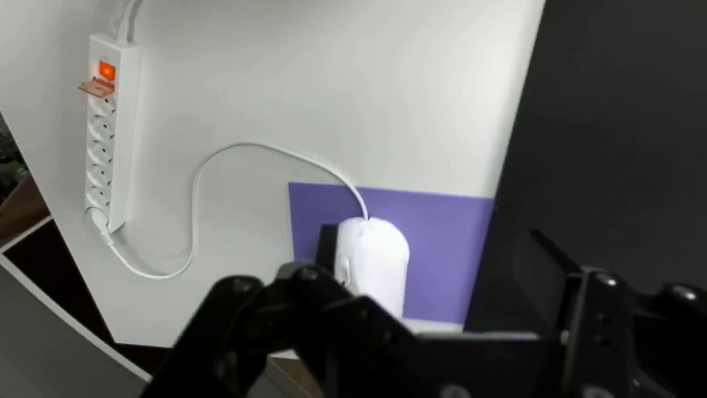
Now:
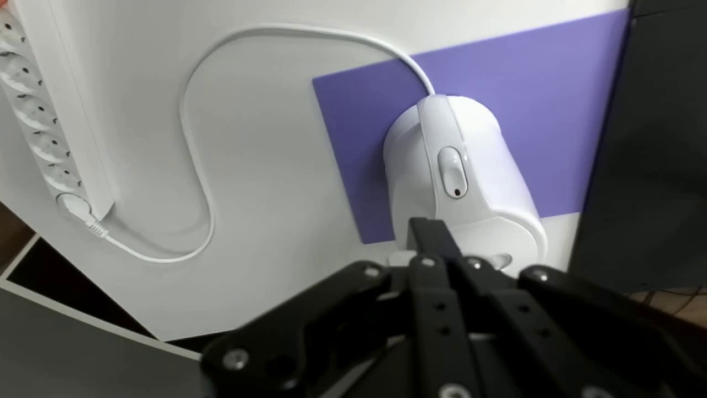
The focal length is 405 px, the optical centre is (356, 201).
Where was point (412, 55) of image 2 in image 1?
[357, 187]
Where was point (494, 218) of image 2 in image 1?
hidden
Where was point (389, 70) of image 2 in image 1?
[339, 191]
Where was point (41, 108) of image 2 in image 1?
[103, 150]
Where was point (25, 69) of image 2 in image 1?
[105, 125]
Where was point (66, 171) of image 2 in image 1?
[101, 192]
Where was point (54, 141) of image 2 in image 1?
[102, 172]
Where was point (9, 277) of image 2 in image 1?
[5, 252]
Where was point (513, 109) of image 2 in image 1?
[419, 238]
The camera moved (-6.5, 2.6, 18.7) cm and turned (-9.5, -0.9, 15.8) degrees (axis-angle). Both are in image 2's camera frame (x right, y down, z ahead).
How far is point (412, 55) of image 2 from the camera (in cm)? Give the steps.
Same point in image 1: (357, 187)
Lens distortion: small
With the camera's turn undone = (357, 187) rotated by (9.5, 0.9, -15.8) degrees = (350, 119)
Parallax in y = 119 − 55 = 64 px
Pixels from centre = 119 − 201 = -82 px
Depth = (focal length × move down − pixels from centre × move ahead) / parallax = (405 × 2.6 − (-82) × 18.7) / 64 = (1053 − (-1533.4)) / 64 = 2586.4 / 64 = 40.4 cm
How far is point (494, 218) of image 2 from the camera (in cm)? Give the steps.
Same point in image 1: hidden, so can't triangulate
Depth ≈ 30.9 cm
